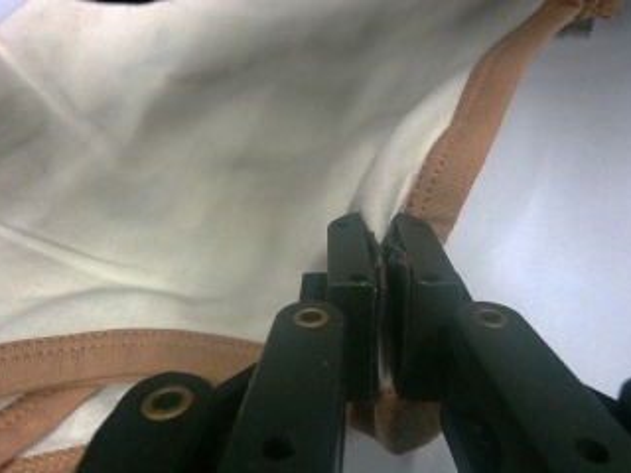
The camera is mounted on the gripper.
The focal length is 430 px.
**what is distance of the point at (531,223) to the camera
I need it in cm. A rough figure will do. Just the number.**
12

**How far away does the cream garment located at (142,166) sit from the point where this was shot? I need it in cm. A rough figure will do. Just the number.**
15

**Taking depth into account, what's the distance between the cream garment located at (142,166) and the point at (375,162)? I need it in cm. A rough figure will do. Just the number.**
8

